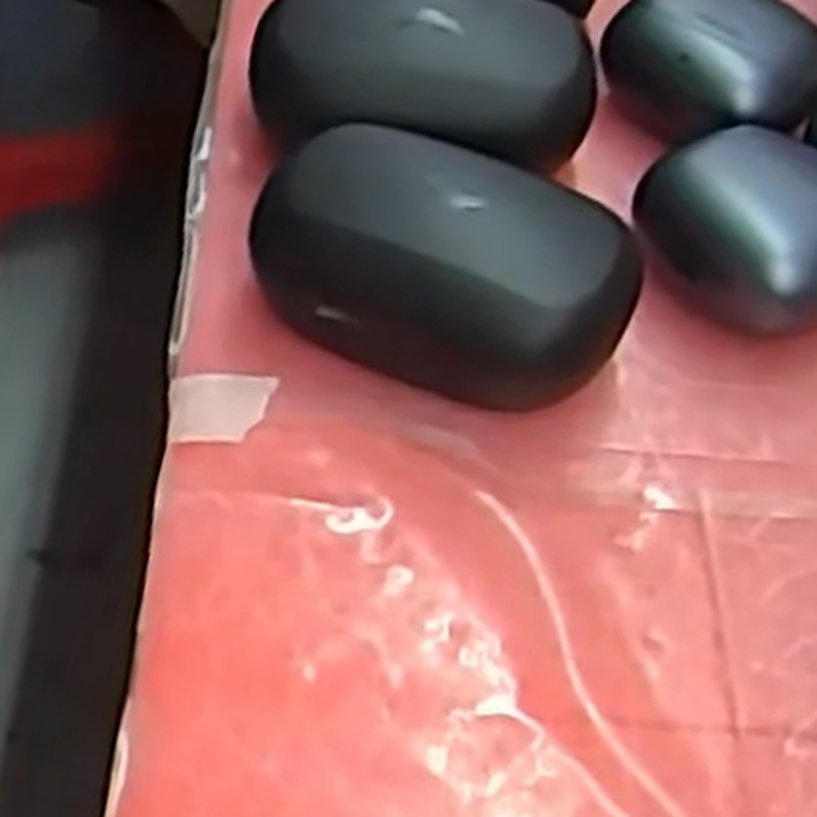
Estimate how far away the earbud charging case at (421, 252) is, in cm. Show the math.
Opposite edges: (256, 199), (623, 337)
Physical size ≈ 9.0 cm
Size in pixels = √((623 − 256)² + (337 − 199)²) = 392 px
Focal length ≈ 1530 px
Depth = focal length × physical size / size in pixels = 1530 × 9.0 / 392 = 35.1 cm
